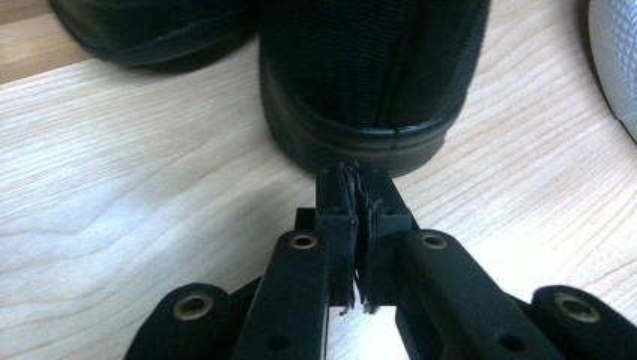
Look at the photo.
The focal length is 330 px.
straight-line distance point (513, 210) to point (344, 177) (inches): 4.0
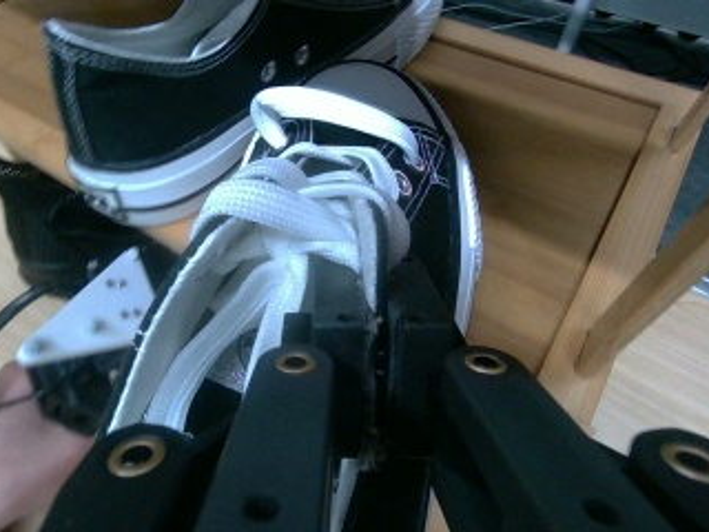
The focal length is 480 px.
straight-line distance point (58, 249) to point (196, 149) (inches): 9.0
